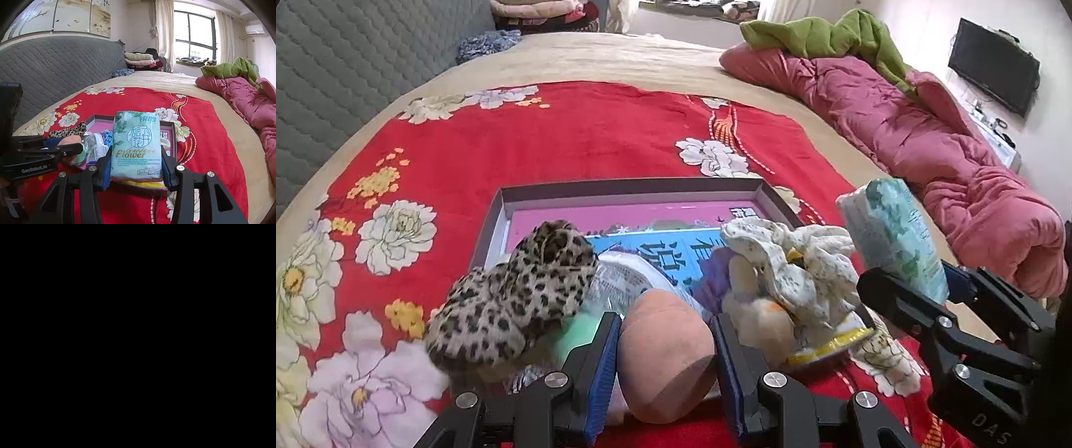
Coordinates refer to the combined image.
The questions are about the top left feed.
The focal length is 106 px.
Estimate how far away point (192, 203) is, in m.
0.042
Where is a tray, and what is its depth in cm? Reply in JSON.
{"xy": [174, 137], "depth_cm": 27.2}
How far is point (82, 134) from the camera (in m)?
0.221
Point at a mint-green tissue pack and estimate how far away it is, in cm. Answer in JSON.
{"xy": [136, 144], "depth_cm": 9.7}
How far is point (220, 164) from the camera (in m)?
0.195
